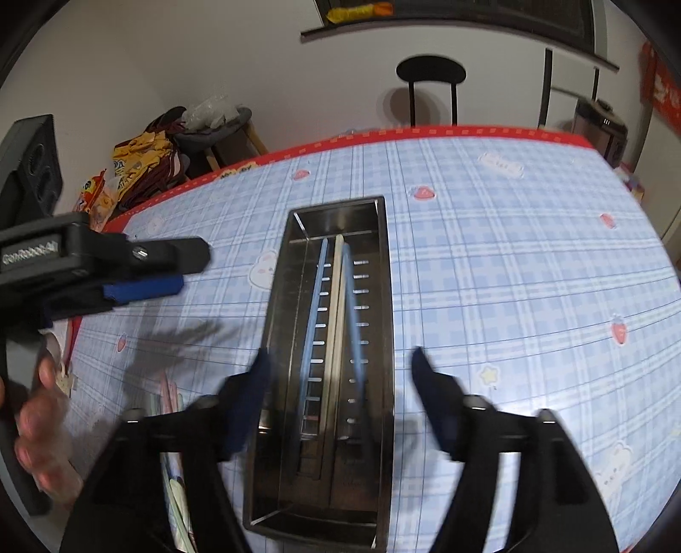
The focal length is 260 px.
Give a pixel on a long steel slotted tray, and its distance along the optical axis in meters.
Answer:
(385,298), 0.180 meters

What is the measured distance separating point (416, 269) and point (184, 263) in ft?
0.622

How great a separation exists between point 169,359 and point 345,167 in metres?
0.337

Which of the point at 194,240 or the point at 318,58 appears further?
the point at 318,58

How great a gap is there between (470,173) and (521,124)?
1122mm

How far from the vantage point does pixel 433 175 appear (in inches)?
11.60

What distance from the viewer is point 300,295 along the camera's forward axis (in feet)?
0.811

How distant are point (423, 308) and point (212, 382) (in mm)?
208

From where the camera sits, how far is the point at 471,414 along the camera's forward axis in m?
0.071

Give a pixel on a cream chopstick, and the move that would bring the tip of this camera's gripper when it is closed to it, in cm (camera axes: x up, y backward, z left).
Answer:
(336,298), offset (2.3, -10.4, 0.3)

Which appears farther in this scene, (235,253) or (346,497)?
(235,253)

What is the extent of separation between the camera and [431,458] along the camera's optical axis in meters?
0.147

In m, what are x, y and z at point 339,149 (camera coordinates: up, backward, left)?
(0.213, -0.378, -0.001)

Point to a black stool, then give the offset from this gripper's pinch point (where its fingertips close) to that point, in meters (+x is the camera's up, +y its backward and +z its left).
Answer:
[430, 72], offset (0.753, -0.507, -0.312)

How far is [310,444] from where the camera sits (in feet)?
0.564

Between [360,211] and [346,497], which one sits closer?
[346,497]

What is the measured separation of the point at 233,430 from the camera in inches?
2.89

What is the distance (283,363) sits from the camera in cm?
21.5

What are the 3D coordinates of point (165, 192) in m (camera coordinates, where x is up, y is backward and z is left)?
(0.216, -0.501, 0.415)

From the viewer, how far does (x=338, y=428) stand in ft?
0.576
